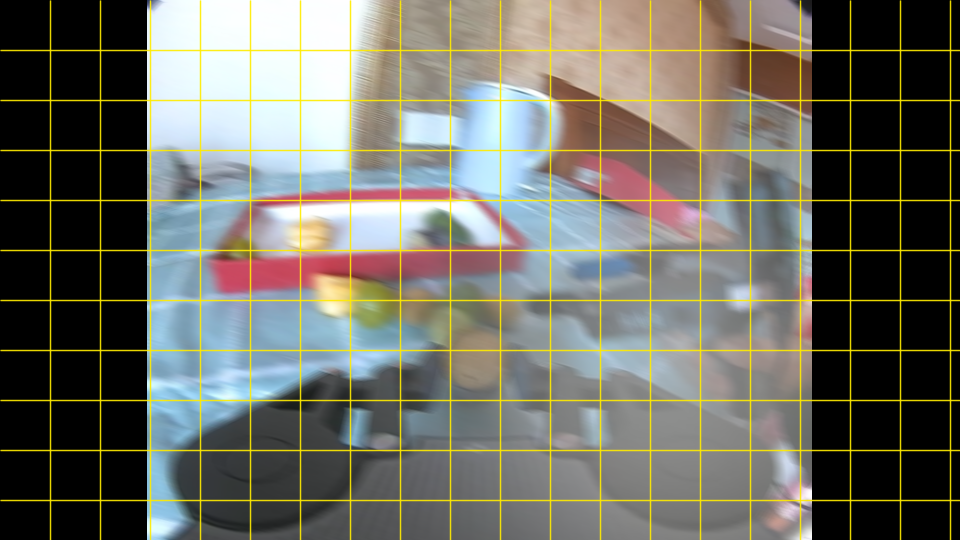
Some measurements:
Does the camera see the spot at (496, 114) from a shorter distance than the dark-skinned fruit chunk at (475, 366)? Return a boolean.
false

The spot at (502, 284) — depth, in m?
0.306

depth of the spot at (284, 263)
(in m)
0.225

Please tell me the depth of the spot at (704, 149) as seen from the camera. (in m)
1.847

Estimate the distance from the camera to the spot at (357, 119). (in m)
0.663

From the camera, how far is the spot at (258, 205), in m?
0.340

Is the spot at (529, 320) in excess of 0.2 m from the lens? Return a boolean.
true

